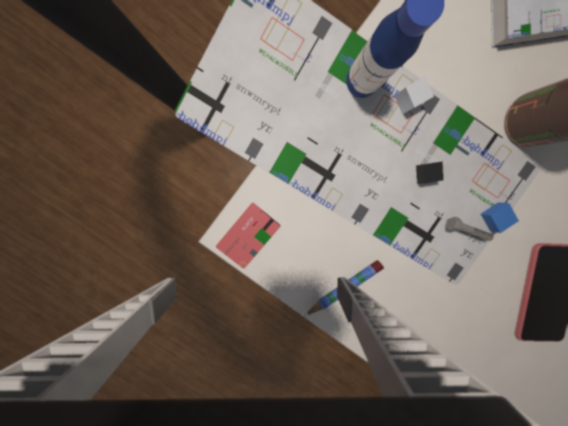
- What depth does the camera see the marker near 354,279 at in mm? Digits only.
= 316
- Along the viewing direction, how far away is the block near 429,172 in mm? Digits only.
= 295
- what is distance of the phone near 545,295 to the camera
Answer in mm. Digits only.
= 335
